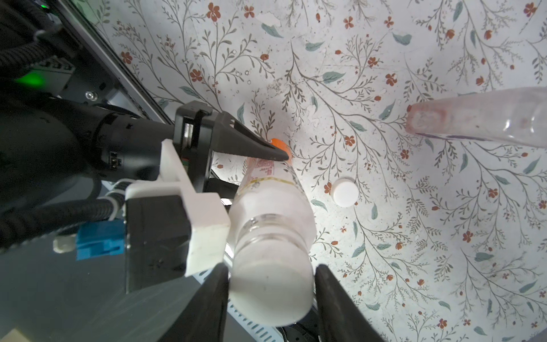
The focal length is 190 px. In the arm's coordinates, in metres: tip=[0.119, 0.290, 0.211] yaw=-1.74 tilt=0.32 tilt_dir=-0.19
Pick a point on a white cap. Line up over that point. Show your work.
White cap: at (271, 293)
Where the gripper would land: (272, 276)
Error right in the image: about -0.001 m
Error up in the image: about -0.001 m
Image right, in the arm's axes = (cos(yaw), sin(yaw)) = (cos(-1.74), sin(-1.74)) = (-0.168, -0.986)
Image up, in the arm's axes = (-sin(yaw), cos(yaw)) = (0.986, -0.168)
Move = error right * image right + error up * image up = -0.001 * (-0.168, -0.986) + (-0.001) * (0.986, -0.168) = (-0.001, 0.001) m
New position = tip + move = (0.119, 0.290) + (-0.001, 0.001) = (0.118, 0.291) m
Distance to move = sqrt((-0.001)^2 + 0.001^2) = 0.001 m
Lined up before moving (within 0.02 m)? 0.001 < 0.02, so yes
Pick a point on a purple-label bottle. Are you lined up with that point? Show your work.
Purple-label bottle: at (473, 118)
Where the gripper would land: (272, 276)
Error right in the image: about 0.193 m
Error up in the image: about 0.082 m
Image right, in the arm's axes = (cos(yaw), sin(yaw)) = (cos(-1.74), sin(-1.74)) = (-0.168, -0.986)
Image up, in the arm's axes = (-sin(yaw), cos(yaw)) = (0.986, -0.168)
Move = error right * image right + error up * image up = 0.193 * (-0.168, -0.986) + 0.082 * (0.986, -0.168) = (0.048, -0.204) m
New position = tip + move = (0.119, 0.290) + (0.048, -0.204) = (0.167, 0.086) m
Distance to move = sqrt(0.048^2 + (-0.204)^2) = 0.210 m
Lined up (within 0.02 m)? 0.210 >= 0.02, so no
